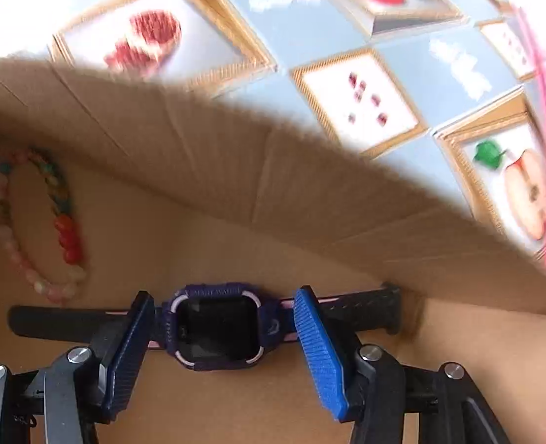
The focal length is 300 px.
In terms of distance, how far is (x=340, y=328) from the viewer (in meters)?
0.096

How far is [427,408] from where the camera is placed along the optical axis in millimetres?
65

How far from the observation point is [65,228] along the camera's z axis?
140mm

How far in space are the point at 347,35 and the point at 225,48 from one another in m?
0.086

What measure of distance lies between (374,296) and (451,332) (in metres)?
0.046

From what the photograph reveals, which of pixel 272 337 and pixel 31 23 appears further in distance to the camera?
pixel 31 23

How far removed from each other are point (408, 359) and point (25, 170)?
0.848 feet

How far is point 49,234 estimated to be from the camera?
142mm

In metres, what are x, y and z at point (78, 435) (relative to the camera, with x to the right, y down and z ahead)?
(-0.038, 0.045, 0.041)

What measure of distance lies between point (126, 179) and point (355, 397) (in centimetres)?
13.8

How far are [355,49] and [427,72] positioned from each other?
2.24 inches

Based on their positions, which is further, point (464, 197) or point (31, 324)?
point (464, 197)

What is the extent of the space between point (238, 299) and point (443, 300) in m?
0.103

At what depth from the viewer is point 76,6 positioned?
163 millimetres

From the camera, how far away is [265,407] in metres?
0.145

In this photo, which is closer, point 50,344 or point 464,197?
point 50,344

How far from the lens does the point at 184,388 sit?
0.466ft

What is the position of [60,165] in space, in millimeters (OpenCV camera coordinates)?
(-125, -35, 146)

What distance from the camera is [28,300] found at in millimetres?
137

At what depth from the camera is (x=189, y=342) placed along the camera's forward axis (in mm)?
128

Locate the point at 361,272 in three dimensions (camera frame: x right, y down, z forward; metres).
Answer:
(0.047, 0.026, 0.154)
